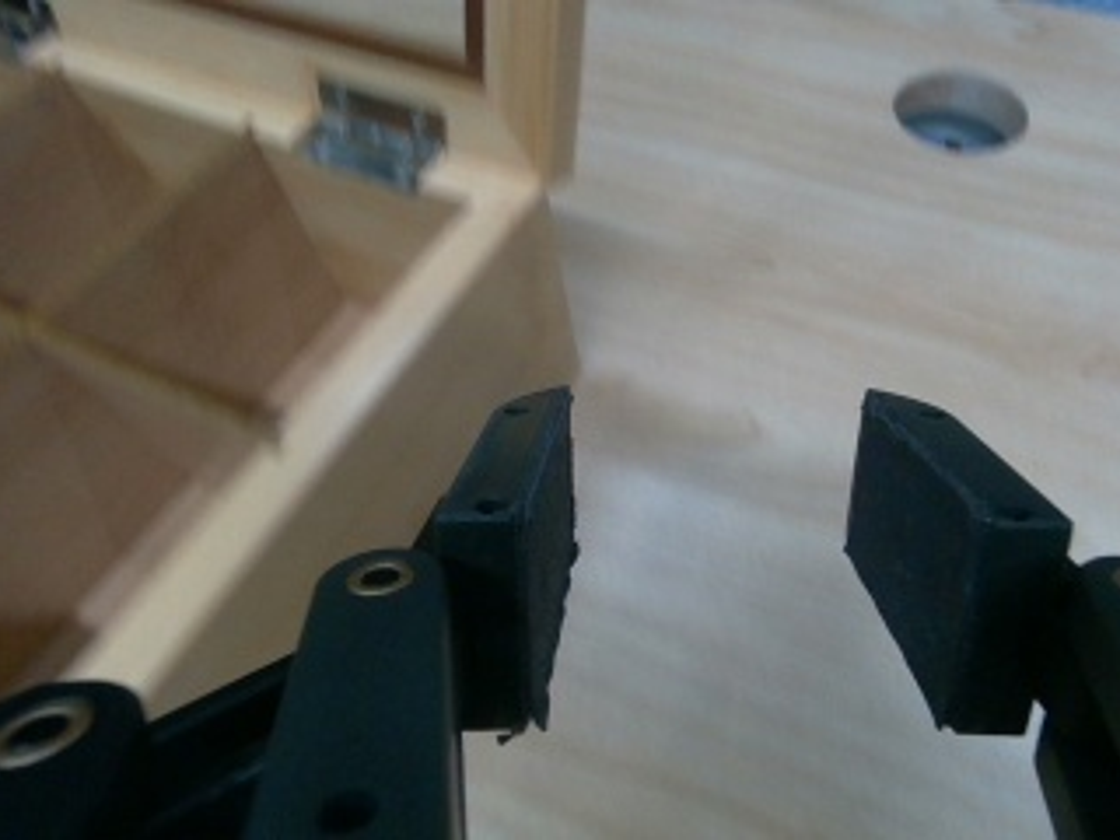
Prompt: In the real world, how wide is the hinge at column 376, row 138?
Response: About 17 millimetres.

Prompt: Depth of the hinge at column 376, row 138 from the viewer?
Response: About 180 millimetres.

